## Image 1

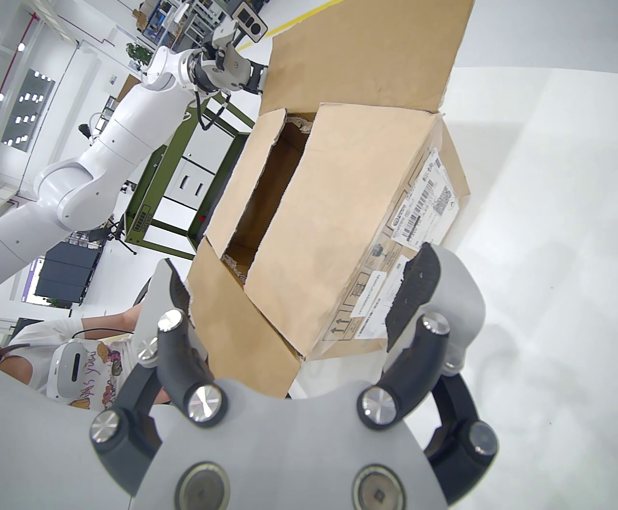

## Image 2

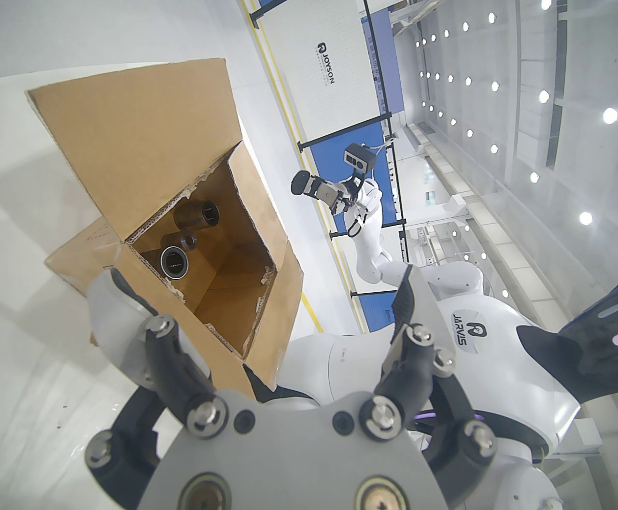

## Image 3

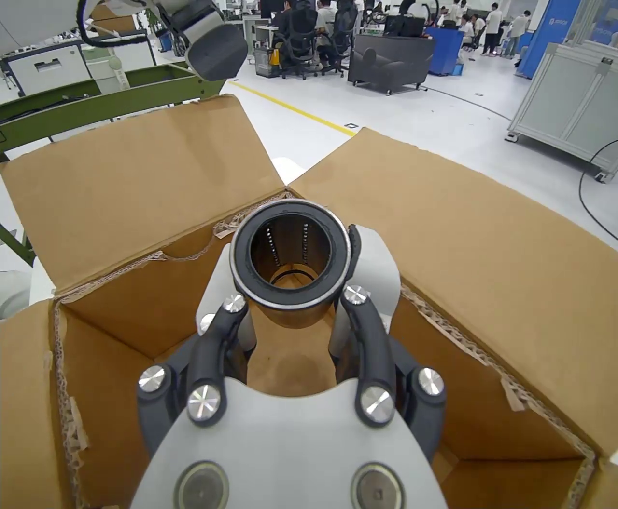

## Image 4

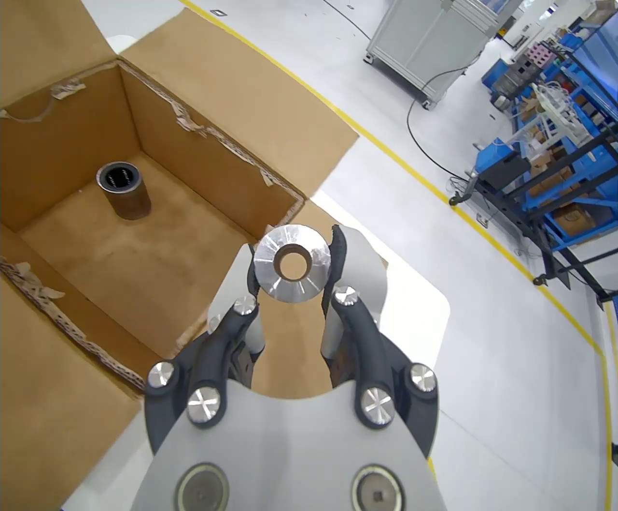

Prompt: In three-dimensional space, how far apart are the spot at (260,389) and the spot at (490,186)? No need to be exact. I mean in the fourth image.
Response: 232 centimetres

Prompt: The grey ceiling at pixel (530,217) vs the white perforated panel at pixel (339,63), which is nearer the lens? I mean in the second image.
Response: the white perforated panel

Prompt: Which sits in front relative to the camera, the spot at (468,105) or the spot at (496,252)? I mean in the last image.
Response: the spot at (496,252)

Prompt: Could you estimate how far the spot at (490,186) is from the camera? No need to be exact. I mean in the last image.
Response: 176 centimetres

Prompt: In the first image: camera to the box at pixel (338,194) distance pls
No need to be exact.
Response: 21 centimetres

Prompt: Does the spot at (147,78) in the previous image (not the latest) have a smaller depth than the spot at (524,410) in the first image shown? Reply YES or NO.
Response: NO

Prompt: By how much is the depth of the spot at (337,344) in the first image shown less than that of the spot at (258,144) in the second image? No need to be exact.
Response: 189 centimetres

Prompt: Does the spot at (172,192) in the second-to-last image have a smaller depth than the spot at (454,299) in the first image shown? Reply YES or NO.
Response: NO

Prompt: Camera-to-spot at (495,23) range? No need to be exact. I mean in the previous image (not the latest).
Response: 365 centimetres

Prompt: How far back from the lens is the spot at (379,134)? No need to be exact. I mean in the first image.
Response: 20 centimetres

